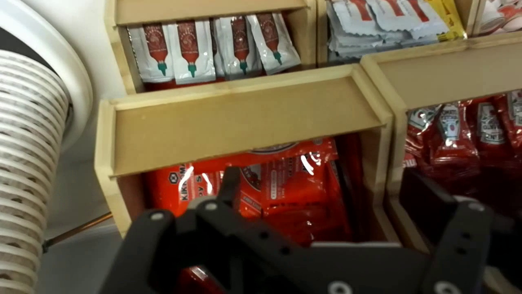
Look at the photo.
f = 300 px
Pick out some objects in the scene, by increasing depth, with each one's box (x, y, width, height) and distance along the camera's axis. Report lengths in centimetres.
red ketchup packet: [145, 164, 78, 53], 18.6 cm
red ketchup packet: [192, 138, 145, 35], 18.8 cm
red ketchup packet: [405, 105, 35, 52], 21.1 cm
red ketchup packet: [429, 102, 49, 63], 21.3 cm
red ketchup packet: [466, 97, 52, 71], 23.3 cm
white ribbed hose: [0, 50, 70, 244], 23.4 cm
white condiment packet: [326, 1, 57, 46], 23.9 cm
white condiment packet: [380, 31, 32, 12], 24.6 cm
white condiment packet: [400, 0, 49, 39], 24.8 cm
white condiment packet: [128, 24, 47, 58], 25.8 cm
white condiment packet: [168, 20, 48, 65], 26.1 cm
white condiment packet: [248, 13, 53, 62], 26.7 cm
white condiment packet: [210, 20, 15, 57], 27.6 cm
white condiment packet: [215, 16, 48, 64], 27.6 cm
thin copper rod: [44, 212, 69, 36], 29.9 cm

